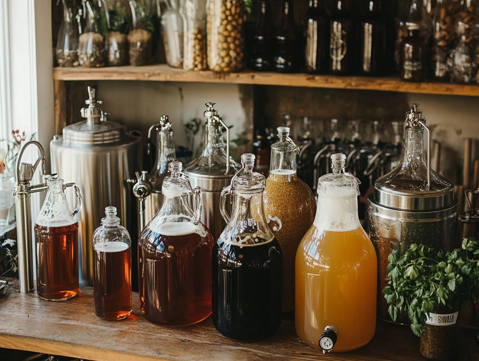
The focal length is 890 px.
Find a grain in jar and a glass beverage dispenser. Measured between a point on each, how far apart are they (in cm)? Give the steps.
Grain in jar: pixel (287, 208), depth ≈ 160.8 cm
Glass beverage dispenser: pixel (410, 205), depth ≈ 155.2 cm
Difference in the image plane ≈ 21.0 cm
Depth difference = 160.8 - 155.2 = 5.6 cm
Distance = √(difference in the image plane² + depth difference²) = √(21.0² + 5.6²) = 21.7 cm
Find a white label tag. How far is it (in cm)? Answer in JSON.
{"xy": [441, 319], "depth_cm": 145.3}
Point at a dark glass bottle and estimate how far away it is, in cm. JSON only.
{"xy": [246, 263], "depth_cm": 150.3}
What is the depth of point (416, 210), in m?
1.551
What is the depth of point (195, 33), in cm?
196.0
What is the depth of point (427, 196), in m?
1.549
